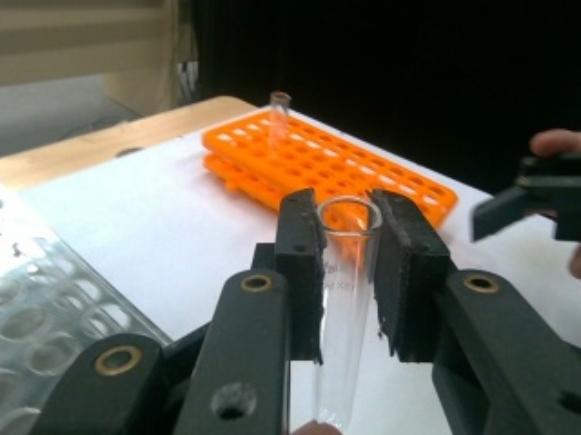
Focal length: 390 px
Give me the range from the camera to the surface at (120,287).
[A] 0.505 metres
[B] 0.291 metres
B
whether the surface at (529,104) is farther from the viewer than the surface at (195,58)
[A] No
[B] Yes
A
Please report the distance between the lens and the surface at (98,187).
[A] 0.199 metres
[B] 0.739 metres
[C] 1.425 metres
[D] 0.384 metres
D
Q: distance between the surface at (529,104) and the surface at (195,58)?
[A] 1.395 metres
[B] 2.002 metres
A
